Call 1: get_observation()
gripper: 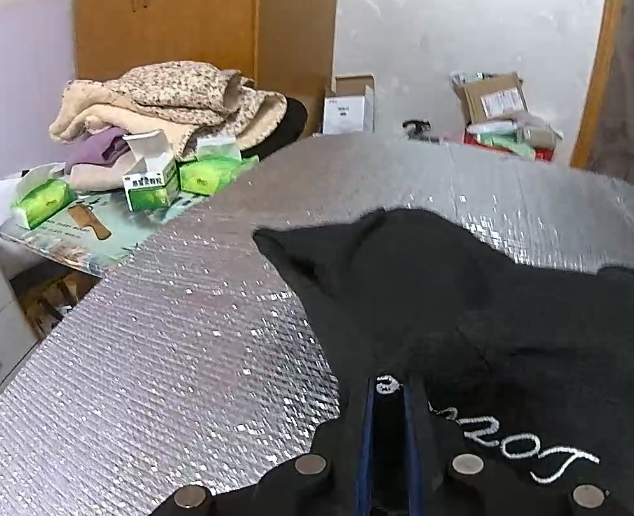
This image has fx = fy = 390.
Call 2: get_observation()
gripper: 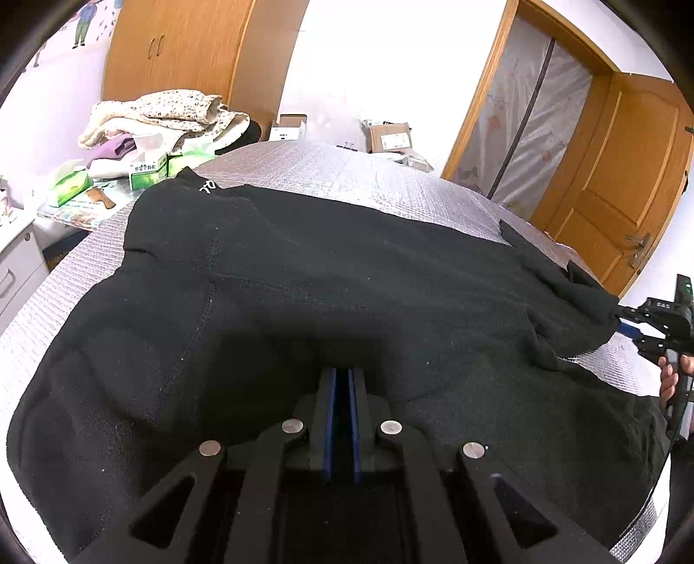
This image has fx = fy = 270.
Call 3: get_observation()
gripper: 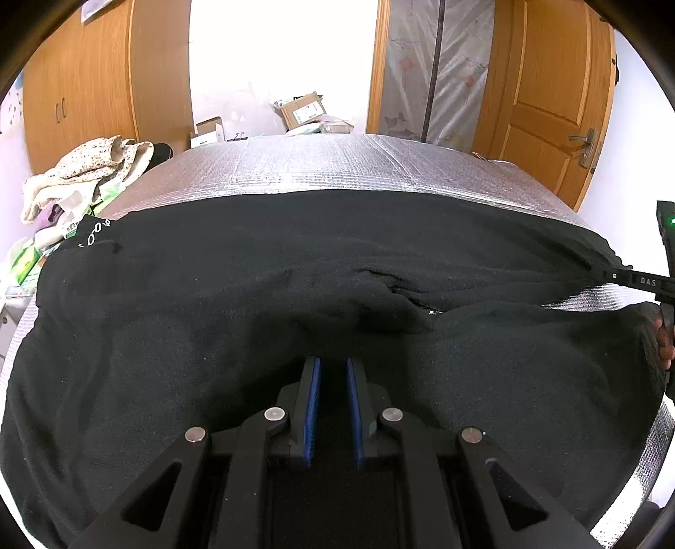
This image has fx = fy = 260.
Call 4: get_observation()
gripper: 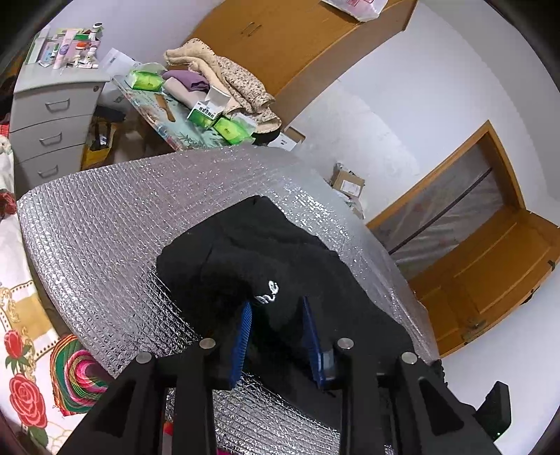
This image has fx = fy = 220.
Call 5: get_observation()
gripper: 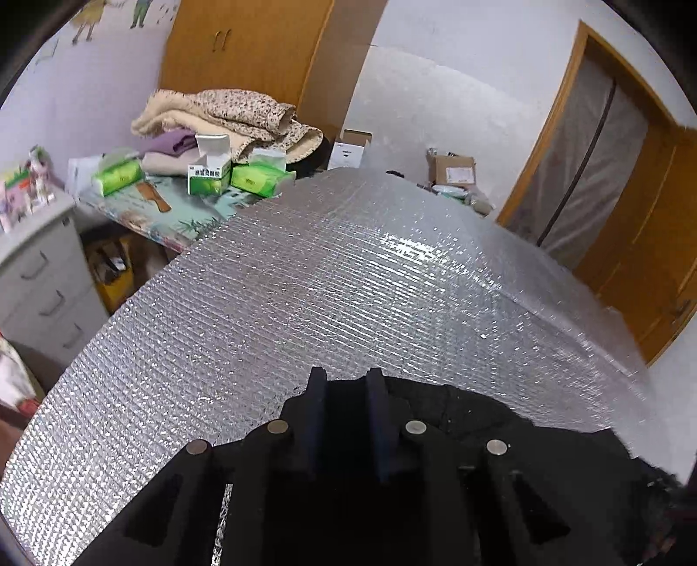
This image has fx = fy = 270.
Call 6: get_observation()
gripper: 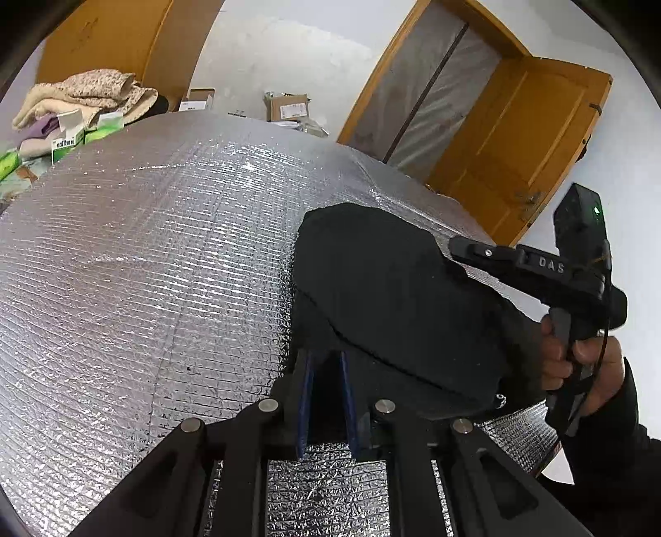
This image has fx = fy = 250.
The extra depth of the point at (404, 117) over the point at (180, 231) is 127cm.
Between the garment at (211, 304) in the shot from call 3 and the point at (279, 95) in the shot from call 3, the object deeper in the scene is the point at (279, 95) in the shot from call 3.
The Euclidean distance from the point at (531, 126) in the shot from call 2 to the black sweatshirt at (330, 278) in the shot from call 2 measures 193cm.
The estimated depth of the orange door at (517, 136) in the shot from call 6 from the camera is 94cm.
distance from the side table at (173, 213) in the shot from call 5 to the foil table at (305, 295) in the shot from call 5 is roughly 44cm
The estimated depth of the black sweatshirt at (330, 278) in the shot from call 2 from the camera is 15cm.
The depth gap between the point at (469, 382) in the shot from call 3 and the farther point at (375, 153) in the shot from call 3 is 26cm.
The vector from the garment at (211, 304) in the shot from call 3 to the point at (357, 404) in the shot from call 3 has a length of 9cm.
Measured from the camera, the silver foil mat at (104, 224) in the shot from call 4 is 12cm away.
